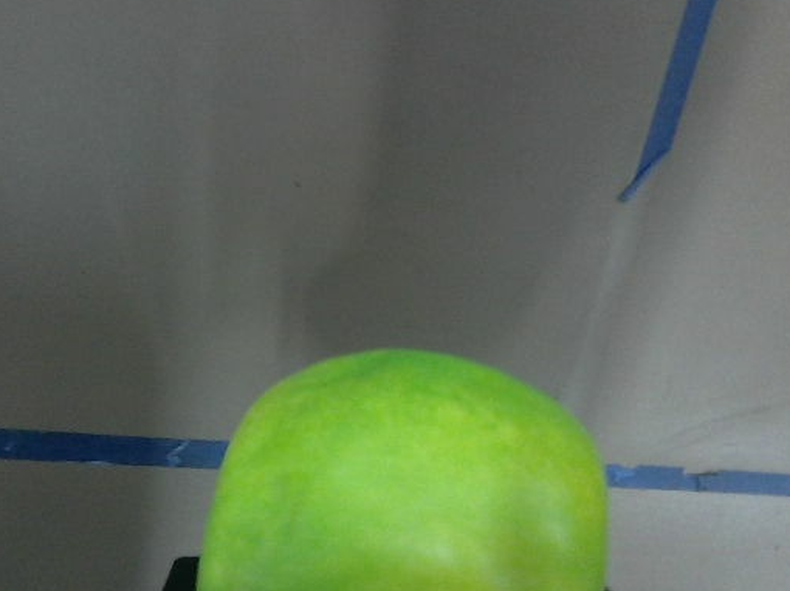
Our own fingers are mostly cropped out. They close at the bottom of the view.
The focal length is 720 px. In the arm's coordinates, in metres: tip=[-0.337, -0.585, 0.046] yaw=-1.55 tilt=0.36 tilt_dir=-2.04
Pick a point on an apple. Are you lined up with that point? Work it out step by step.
Apple: at (405, 536)
Going straight down, the gripper lands at: (374, 583)
Offset right in the picture ≈ 0.003 m
Offset up in the picture ≈ 0.017 m
Picture right, in the arm's axes = (cos(yaw), sin(yaw)) = (cos(-1.55), sin(-1.55)) = (0.021, -1.000)
Picture up, in the arm's axes = (-sin(yaw), cos(yaw)) = (1.000, 0.021)
Move = offset right · picture right + offset up · picture up = 0.003 · (0.021, -1.000) + 0.017 · (1.000, 0.021) = (0.017, -0.003) m
Goal = tip + move = (-0.337, -0.585) + (0.017, -0.003) = (-0.320, -0.588) m
Distance to move = √(0.017² + (-0.003)²) = 0.017 m
Lined up (within 0.02 m)? 0.017 < 0.02, so yes
